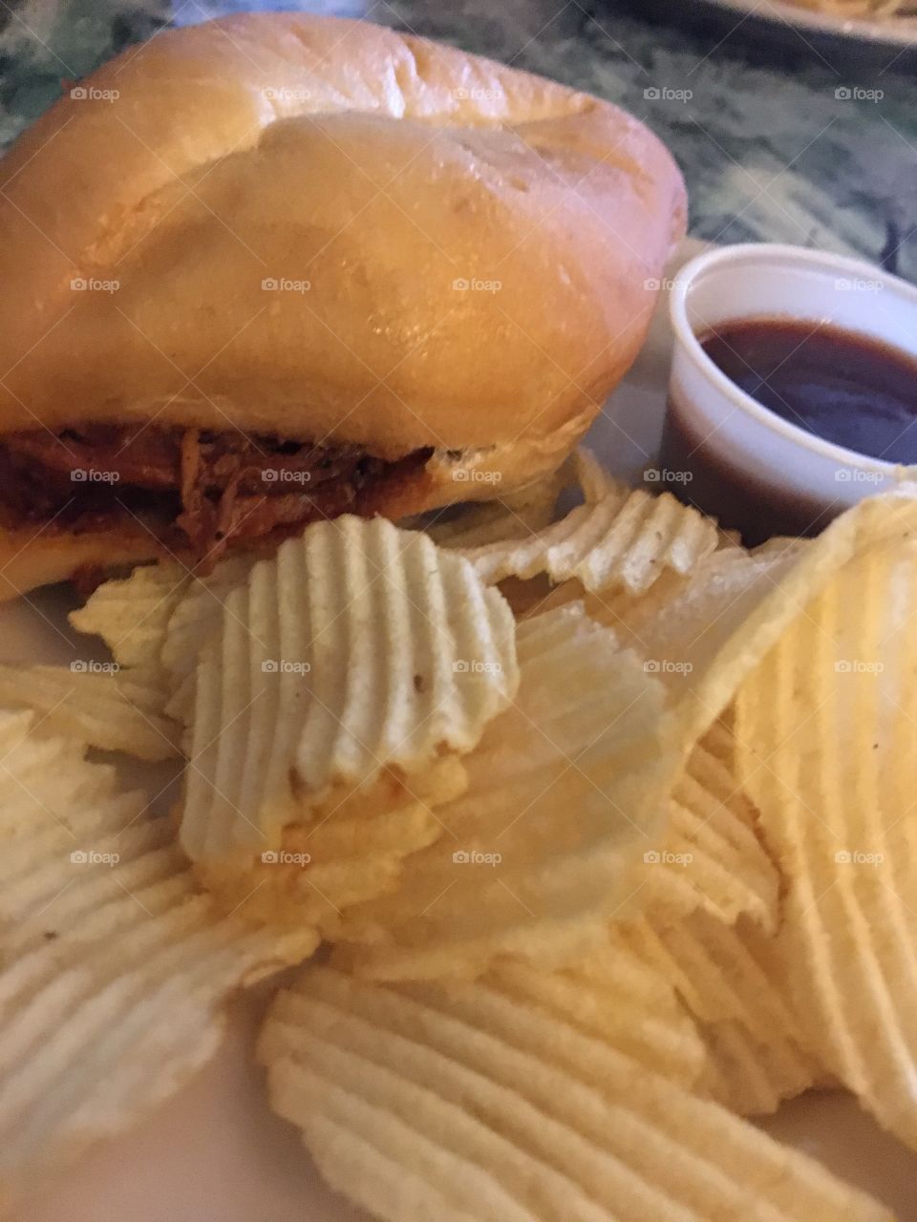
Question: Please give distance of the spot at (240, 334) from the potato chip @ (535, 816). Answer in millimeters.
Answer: 73 millimeters.

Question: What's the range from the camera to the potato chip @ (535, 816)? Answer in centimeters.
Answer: 16 centimeters.

